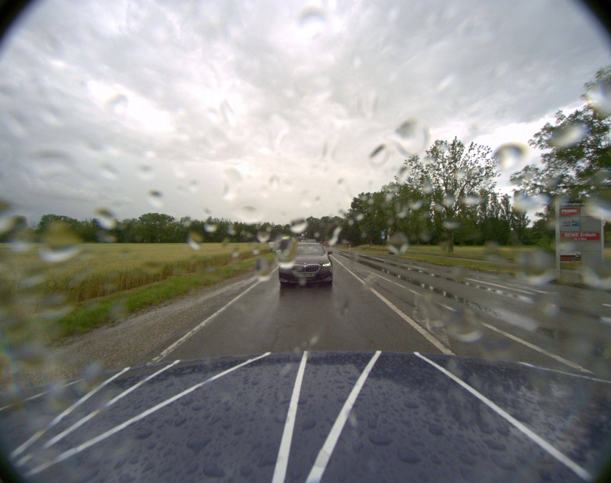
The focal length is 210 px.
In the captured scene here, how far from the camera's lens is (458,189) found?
26423mm

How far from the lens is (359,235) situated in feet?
208

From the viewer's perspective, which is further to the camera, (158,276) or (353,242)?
(353,242)

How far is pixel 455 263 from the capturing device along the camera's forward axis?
1709cm

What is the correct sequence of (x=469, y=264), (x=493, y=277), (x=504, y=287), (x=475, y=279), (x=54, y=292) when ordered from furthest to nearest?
(x=469, y=264)
(x=493, y=277)
(x=475, y=279)
(x=504, y=287)
(x=54, y=292)

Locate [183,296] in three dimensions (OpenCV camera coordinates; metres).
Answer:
(-3.90, 1.66, 6.77)

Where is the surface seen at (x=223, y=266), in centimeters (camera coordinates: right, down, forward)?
(-665, 179, 1717)

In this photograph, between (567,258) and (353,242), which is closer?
(567,258)

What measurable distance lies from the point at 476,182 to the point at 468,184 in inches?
113

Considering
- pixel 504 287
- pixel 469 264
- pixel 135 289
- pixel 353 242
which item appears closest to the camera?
pixel 504 287

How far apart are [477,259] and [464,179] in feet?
31.4

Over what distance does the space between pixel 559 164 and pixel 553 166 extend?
3155 millimetres

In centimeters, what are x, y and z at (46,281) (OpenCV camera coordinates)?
(-774, 110, 637)

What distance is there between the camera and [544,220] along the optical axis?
16229 millimetres

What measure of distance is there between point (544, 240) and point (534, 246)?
2.29ft

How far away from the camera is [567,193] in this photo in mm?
13861

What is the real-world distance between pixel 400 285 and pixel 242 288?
5.88m

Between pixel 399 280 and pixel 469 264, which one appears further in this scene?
pixel 469 264

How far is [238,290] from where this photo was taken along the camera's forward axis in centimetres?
771

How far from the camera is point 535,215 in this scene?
1620 centimetres

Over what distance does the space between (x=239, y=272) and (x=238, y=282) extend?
1.97 metres

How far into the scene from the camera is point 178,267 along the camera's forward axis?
11.9 metres

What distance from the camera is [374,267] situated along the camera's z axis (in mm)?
13534
